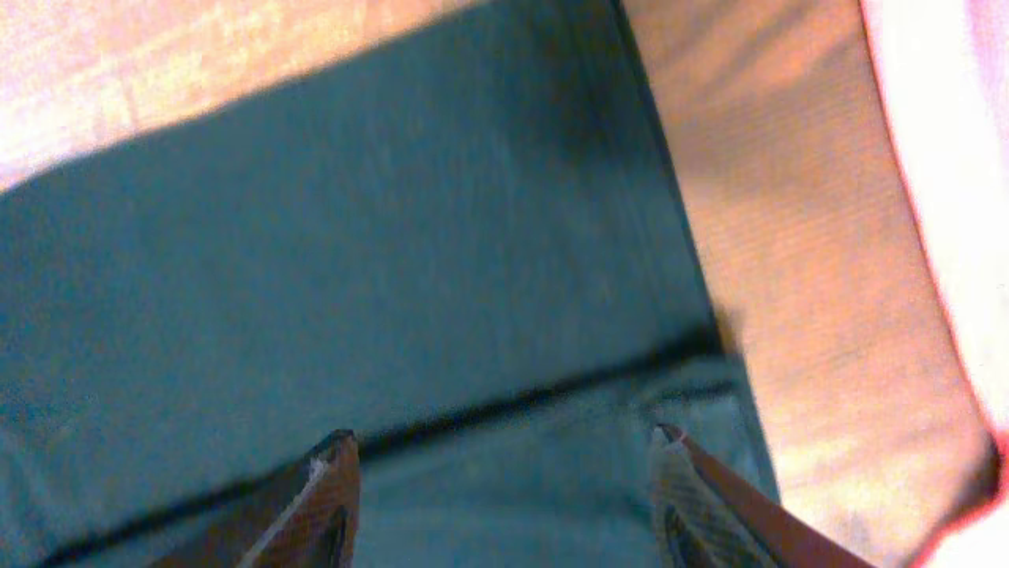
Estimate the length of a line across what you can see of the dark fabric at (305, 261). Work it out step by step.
Actual size ≈ 17.3 cm
Edge pixels: (254, 97), (360, 436)
Apparent size = sqrt((360 - 254)^2 + (436 - 97)^2) = 355 px
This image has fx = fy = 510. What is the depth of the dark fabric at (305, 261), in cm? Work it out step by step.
Depth = focal length * actual size / apparent size = 510 * 17.3 / 355 = 24.9 cm
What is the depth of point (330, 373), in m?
0.25
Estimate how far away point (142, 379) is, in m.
0.27
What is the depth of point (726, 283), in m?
0.22
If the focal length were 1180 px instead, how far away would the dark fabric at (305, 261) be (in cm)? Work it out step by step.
Depth = focal length * actual size / apparent size = 1180 * 17.3 / 355 = 57.5 cm
